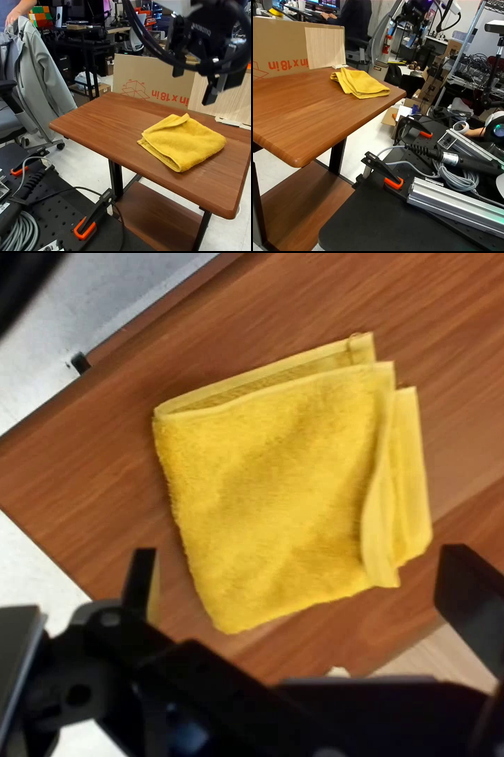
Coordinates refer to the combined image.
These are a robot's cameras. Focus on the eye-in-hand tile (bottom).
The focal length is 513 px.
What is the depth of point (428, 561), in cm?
41.4
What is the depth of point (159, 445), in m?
0.32
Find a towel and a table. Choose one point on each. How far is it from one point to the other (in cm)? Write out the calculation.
Towel: pixel (281, 491), depth ≈ 34.3 cm
Table: pixel (498, 344), depth ≈ 35.3 cm
Gap in the image plane ≈ 18.2 cm
Depth gap = 35.3 - 34.3 = 1.0 cm
Straight-line distance = √(gap in the image plane² + depth gap²) = √(18.2² + 1.0²) = 18.2 cm
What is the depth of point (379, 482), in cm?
34.6
